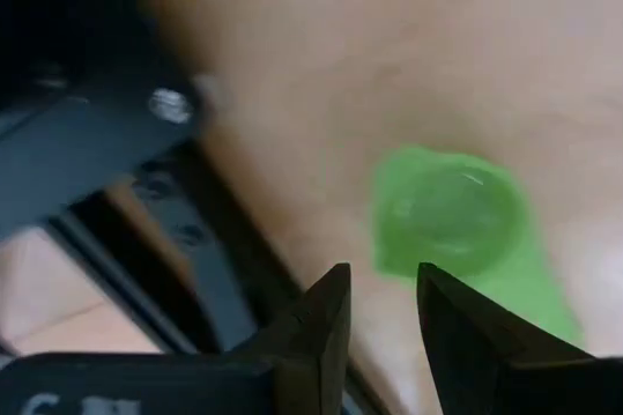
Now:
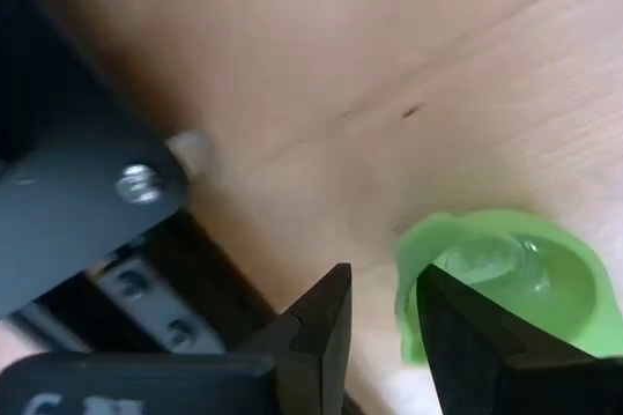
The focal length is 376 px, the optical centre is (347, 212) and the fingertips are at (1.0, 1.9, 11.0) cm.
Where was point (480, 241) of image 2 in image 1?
[441, 174]
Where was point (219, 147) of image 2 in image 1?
[231, 89]
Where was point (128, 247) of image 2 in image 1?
[154, 163]
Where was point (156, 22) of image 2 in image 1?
out of view
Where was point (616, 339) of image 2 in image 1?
[537, 273]
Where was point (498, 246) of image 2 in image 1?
[453, 181]
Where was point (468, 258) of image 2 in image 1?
[430, 188]
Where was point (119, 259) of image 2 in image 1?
[147, 172]
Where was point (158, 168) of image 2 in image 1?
[183, 94]
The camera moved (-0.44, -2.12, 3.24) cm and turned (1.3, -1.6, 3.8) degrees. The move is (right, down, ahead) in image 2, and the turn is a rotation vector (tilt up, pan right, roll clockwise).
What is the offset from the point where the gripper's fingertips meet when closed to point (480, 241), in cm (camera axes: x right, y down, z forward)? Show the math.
Match in image 1: (441, 174)
Lens distortion: small
With the camera's turn undone = (441, 174) rotated by (-1.3, 1.6, -3.8) degrees = (450, 176)
Parallax in y = 176 − 241 = -65 px
Pixels from centre = 176 − 212 = -36 px
Depth = (focal length × move down − pixels from centre × move ahead) ÷ parallax = (376 × (-2.12) − (-36) × 3.24) ÷ (-65) = (-797.12 − (-116.64)) ÷ (-65) = -680.48 ÷ (-65) = 10.5 cm
Right of the camera = (x − centre x) × depth ÷ focal length = (480 − 347) × 10.5 ÷ 376 = 3.7 cm
Down from the camera = (y − centre y) × depth ÷ focal length = (241 − 212) × 10.5 ÷ 376 = 0.8 cm
From the fingertips = (right, down, depth) − fingertips = (3.7, 0.8, 10.5) − (1.0, 1.9, 11.0) = (2.7, -1.1, -0.5) cm
Between the fingers? maybe
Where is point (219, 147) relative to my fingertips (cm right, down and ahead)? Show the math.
Match in image 1: (231, 89)
Lens distortion: small
With the camera's turn undone = (231, 89) rotated by (-1.3, 1.6, -3.8) degrees = (236, 107)
Parallax in y = 107 − 147 = -40 px
Pixels from centre = 107 − 212 = -105 px
Depth = (focal length × move down − pixels from centre × move ahead) ÷ parallax = (376 × (-2.12) − (-105) × 3.24) ÷ (-40) = (-797.12 − (-340.2)) ÷ (-40) = -456.92 ÷ (-40) = 11.4 cm
Right of the camera = (x − centre x) × depth ÷ focal length = (219 − 347) × 11.4 ÷ 376 = -3.9 cm
Down from the camera = (y − centre y) × depth ÷ focal length = (147 − 212) × 11.4 ÷ 376 = -2.0 cm
From the fingertips = (right, down, depth) − fingertips = (-3.9, -2.0, 11.4) − (1.0, 1.9, 11.0) = (-4.9, -3.9, 0.4) cm
Between the fingers? no
